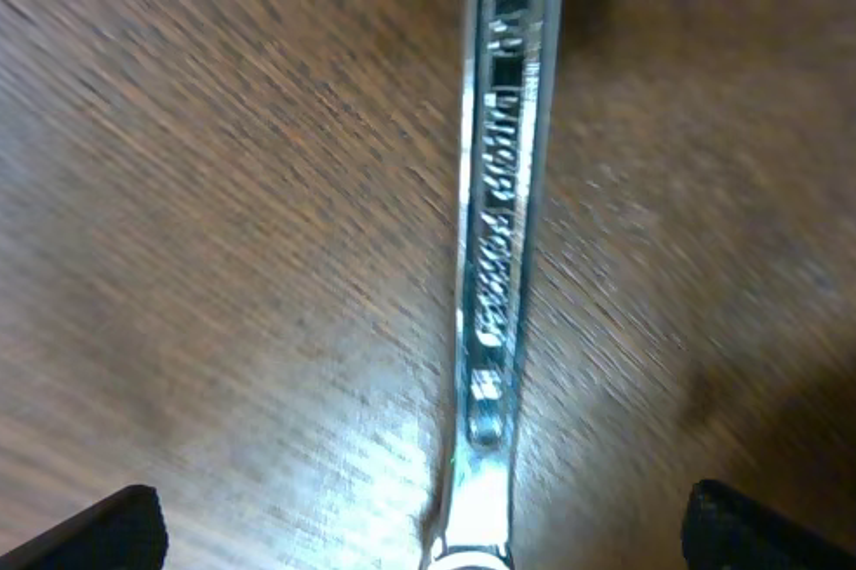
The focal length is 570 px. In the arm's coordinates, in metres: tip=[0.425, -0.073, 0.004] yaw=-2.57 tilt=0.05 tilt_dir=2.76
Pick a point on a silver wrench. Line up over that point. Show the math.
Silver wrench: at (508, 25)
Going straight down, the gripper lands at: (420, 457)
Offset right in the image ≈ 0.011 m
Offset up in the image ≈ 0.074 m
Image right, in the arm's axes = (cos(yaw), sin(yaw)) = (cos(-2.57), sin(-2.57)) = (-0.841, -0.541)
Image up, in the arm's axes = (-sin(yaw), cos(yaw)) = (0.541, -0.841)
Move = offset right × image right + offset up × image up = 0.011 × (-0.841, -0.541) + 0.074 × (0.541, -0.841) = (0.031, -0.068) m
New position = tip + move = (0.425, -0.073) + (0.031, -0.068) = (0.456, -0.141) m
Distance to move = √(0.031² + (-0.068)²) = 0.075 m
Lined up already (within 0.02 m)? 0.075 ≥ 0.02, so no
